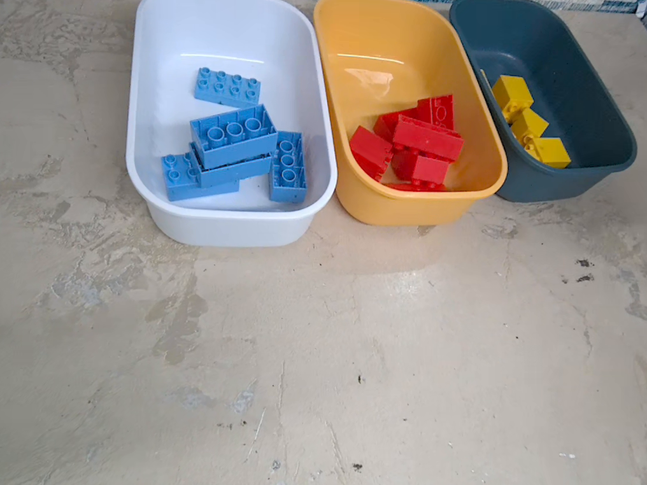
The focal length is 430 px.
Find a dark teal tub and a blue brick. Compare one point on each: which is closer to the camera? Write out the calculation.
Dark teal tub: at (514, 37), depth ≈ 55.0 cm
Blue brick: at (218, 87), depth ≈ 43.1 cm
Compare the depths: 43.1 < 55.0
Closer: blue brick
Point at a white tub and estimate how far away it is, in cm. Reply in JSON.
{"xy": [218, 28], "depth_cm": 43.6}
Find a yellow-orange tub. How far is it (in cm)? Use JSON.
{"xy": [391, 47], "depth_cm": 50.1}
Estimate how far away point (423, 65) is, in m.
0.504
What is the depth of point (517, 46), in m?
0.558
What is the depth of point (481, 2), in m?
0.504
